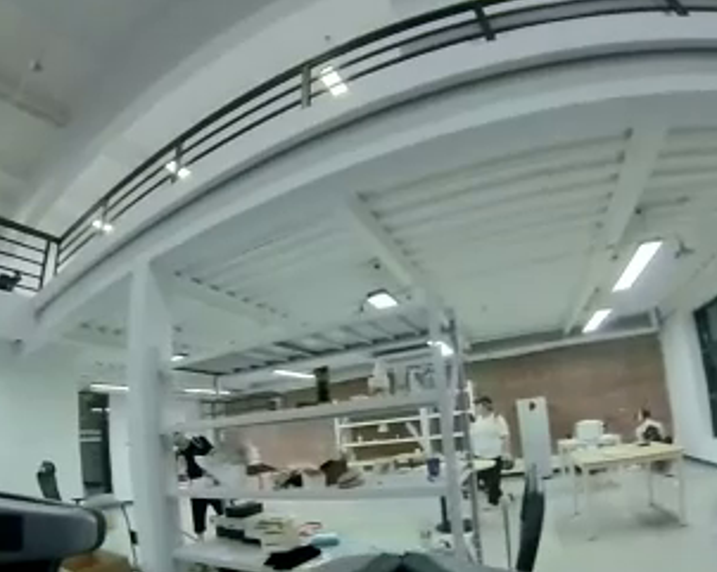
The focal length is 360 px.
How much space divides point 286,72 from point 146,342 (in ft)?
7.480

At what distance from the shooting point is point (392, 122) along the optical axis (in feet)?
6.308

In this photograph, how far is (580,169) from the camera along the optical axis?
2321 millimetres

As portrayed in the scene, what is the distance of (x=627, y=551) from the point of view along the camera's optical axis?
1836 mm

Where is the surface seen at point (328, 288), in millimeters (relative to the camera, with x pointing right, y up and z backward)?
(-333, -21, -4093)

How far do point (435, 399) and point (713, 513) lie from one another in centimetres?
340.4

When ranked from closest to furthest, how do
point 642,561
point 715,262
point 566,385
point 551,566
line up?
point 642,561 → point 551,566 → point 715,262 → point 566,385

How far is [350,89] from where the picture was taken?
6.659 ft

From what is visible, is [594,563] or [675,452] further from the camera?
[675,452]

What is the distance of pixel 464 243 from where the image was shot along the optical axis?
328.8 centimetres

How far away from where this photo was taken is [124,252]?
112.02 inches

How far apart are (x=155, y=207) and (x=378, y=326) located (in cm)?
190.9

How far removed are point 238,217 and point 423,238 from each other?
1.601 m

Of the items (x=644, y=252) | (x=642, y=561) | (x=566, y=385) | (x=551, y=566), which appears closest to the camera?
(x=642, y=561)

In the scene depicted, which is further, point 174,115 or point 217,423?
point 174,115

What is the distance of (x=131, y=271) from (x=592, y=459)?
429.8cm

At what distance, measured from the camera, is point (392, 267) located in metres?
3.254

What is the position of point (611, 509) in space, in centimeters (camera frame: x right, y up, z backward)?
(286.8, -238.5, -289.2)

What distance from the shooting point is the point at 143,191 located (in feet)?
11.423

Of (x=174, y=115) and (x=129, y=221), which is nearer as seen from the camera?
(x=129, y=221)

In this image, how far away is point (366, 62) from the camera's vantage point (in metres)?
2.521

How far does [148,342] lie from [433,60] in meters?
2.516

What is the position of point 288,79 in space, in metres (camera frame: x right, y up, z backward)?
(-0.556, 1.620, -2.767)
